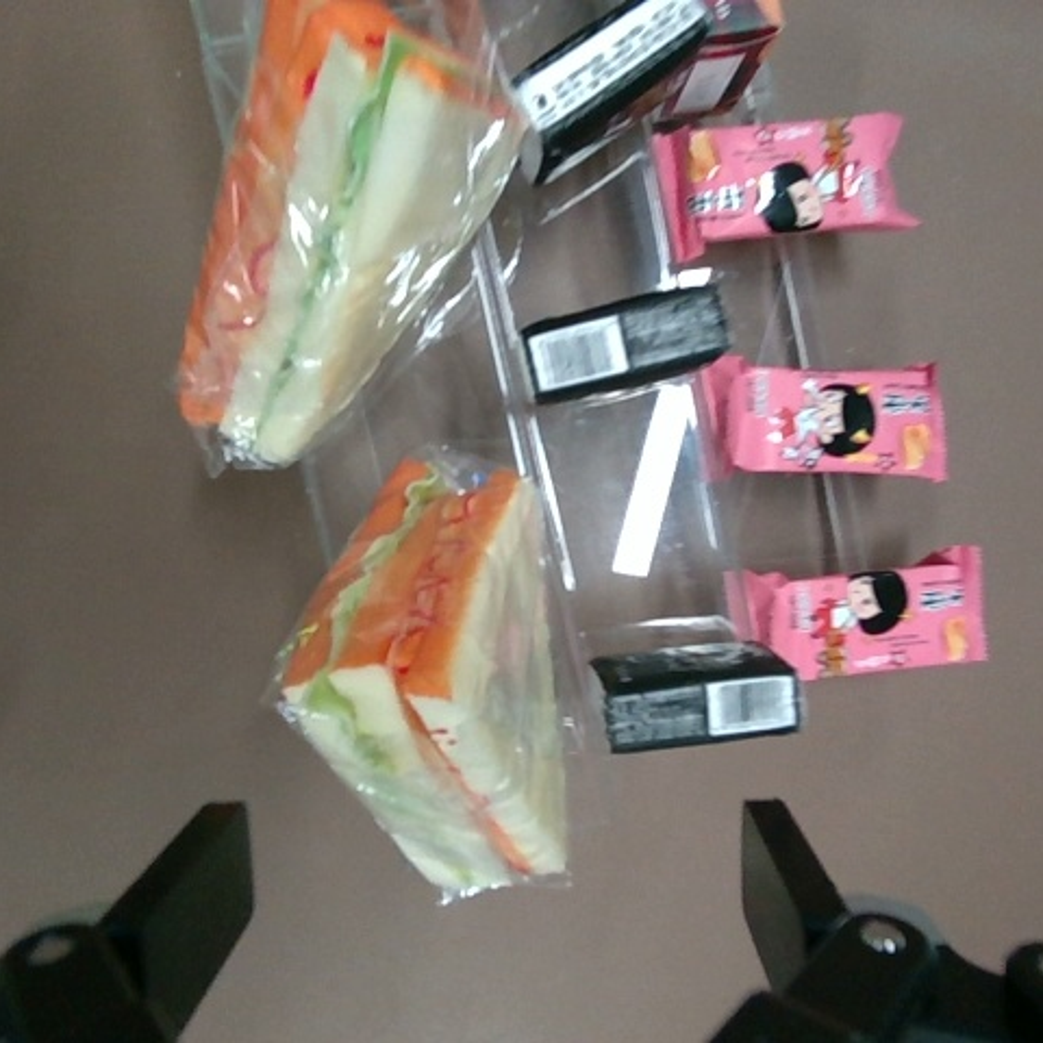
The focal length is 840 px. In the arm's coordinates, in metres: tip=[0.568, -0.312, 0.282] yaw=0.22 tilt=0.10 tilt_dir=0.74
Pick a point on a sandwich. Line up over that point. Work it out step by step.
Sandwich: at (442, 696)
Going straight down, the gripper lands at: (500, 725)
Gap right in the image ≈ -0.013 m
Gap up in the image ≈ 0.014 m
Image right, in the arm's axes = (cos(yaw), sin(yaw)) = (cos(0.22), sin(0.22)) = (0.976, 0.218)
Image up, in the arm's axes = (-sin(yaw), cos(yaw)) = (-0.218, 0.976)
Move = gap right × image right + gap up × image up = -0.013 × (0.976, 0.218) + 0.014 × (-0.218, 0.976) = (-0.016, 0.011) m
Goal = tip + move = (0.568, -0.312) + (-0.016, 0.011) = (0.552, -0.301) m
Distance to move = √((-0.016)² + 0.011²) = 0.019 m
Lined up before the move (within 0.02 m)? 0.019 < 0.02, so yes
